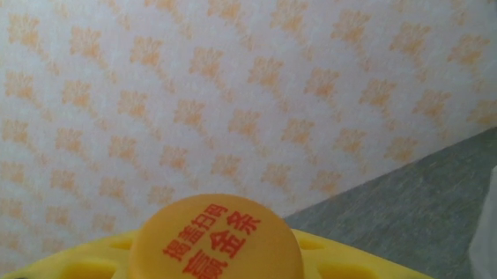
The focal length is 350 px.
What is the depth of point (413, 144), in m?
0.60
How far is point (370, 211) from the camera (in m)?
0.58
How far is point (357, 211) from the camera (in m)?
0.59
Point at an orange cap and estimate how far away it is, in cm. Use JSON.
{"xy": [216, 259], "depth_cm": 6.1}
